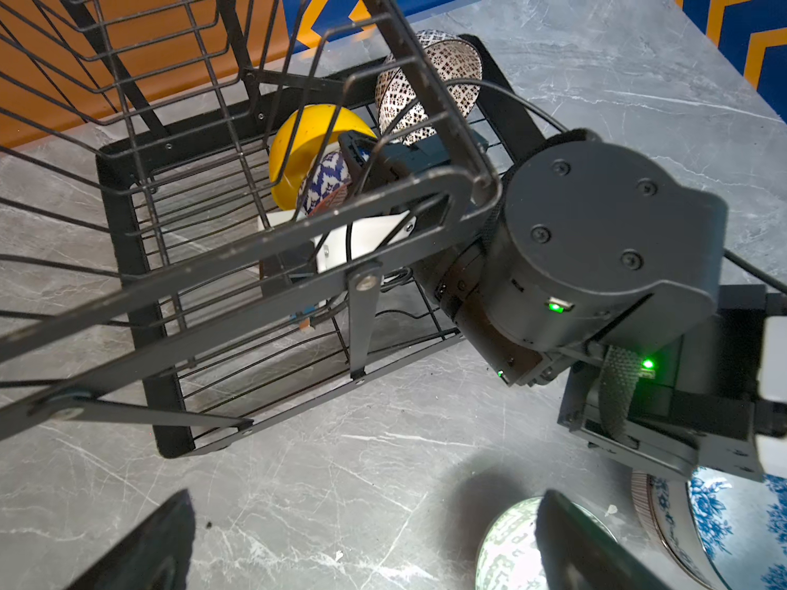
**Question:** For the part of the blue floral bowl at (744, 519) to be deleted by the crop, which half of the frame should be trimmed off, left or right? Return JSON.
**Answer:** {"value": "right"}

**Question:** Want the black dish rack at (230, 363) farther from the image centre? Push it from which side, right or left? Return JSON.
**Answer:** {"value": "right"}

